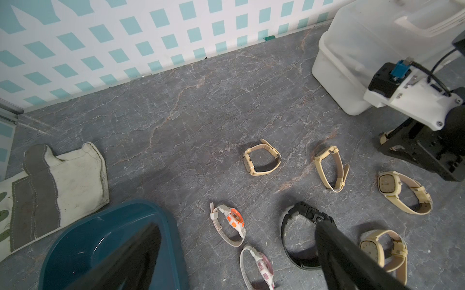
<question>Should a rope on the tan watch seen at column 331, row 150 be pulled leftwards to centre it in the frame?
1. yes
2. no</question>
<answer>1</answer>
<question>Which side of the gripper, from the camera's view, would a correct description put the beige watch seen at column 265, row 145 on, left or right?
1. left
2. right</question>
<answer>2</answer>
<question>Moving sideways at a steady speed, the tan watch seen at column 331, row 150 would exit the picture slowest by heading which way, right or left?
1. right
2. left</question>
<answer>2</answer>
